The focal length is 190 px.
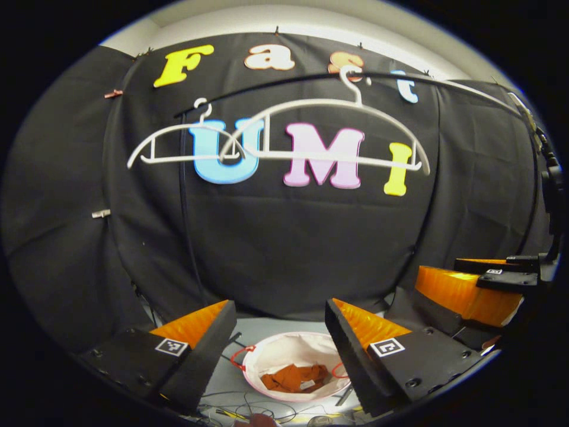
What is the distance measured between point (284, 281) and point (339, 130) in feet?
2.713

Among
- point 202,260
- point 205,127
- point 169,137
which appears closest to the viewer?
point 205,127

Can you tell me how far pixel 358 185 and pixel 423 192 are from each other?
0.438 m

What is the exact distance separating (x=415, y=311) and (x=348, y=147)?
113.0 centimetres

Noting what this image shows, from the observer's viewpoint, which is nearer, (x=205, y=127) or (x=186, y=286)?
(x=205, y=127)

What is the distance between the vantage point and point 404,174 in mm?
770

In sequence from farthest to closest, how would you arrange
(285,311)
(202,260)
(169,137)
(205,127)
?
(285,311) → (202,260) → (169,137) → (205,127)

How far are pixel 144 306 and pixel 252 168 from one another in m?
1.197

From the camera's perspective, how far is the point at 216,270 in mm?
837

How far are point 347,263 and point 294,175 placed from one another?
0.554 metres

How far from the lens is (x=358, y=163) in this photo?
0.731m

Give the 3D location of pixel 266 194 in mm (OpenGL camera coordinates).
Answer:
(-71, 83, -738)

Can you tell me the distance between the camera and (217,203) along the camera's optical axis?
73.0cm

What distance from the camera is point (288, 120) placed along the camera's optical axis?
66.6 centimetres

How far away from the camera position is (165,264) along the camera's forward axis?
81.0 centimetres

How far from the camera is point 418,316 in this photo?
773mm

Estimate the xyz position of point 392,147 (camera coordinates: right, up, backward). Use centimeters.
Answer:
(49.3, 34.1, -71.9)

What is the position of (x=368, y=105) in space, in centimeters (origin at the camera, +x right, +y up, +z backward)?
(37.7, 54.6, -65.7)

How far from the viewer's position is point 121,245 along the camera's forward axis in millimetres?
684

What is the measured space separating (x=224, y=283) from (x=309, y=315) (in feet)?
1.891

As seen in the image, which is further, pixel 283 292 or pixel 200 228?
pixel 283 292

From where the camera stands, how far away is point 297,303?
3.159 feet

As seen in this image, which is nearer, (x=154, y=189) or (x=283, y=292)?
(x=154, y=189)
